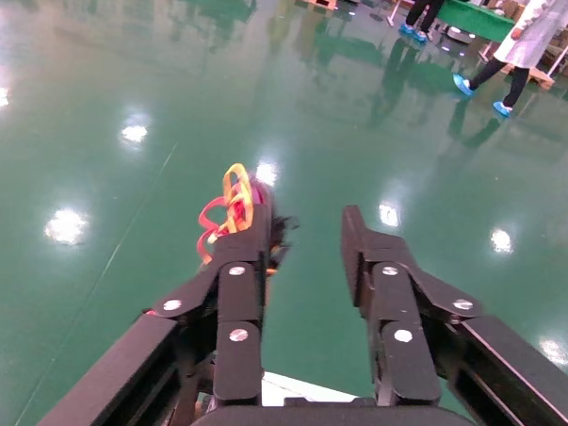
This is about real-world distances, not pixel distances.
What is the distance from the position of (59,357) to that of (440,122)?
125.48 inches

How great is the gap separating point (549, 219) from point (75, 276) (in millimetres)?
2836

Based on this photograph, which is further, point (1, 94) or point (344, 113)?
point (344, 113)

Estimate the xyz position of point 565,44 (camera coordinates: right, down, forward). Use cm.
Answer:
(457.2, -273.1, 664.6)

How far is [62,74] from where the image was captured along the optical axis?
7.339 ft

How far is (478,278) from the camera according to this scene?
2.055 m

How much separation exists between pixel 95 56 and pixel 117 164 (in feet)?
3.569

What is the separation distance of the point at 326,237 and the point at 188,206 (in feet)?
2.092

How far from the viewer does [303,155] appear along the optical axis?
7.883ft

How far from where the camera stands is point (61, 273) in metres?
1.368

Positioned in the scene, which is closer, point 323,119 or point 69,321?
point 69,321

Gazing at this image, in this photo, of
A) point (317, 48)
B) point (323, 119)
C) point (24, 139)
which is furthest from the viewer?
point (317, 48)

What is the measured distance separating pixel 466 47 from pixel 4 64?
581.0 centimetres

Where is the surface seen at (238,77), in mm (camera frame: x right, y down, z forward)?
(-321, -959, 2908)

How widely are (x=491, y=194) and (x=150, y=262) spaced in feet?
7.476

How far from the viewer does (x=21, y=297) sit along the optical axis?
126.8cm

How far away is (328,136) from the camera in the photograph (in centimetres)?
267.6

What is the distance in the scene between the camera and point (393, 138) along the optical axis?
2.952 metres

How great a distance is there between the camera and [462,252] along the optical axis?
2.182m

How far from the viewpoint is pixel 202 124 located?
2.299m

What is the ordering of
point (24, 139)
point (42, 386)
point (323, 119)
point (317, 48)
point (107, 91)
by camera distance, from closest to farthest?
point (42, 386) < point (24, 139) < point (107, 91) < point (323, 119) < point (317, 48)

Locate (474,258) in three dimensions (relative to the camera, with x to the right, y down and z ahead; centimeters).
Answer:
(100.1, 24.1, 216.5)

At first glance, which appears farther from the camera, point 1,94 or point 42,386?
point 1,94
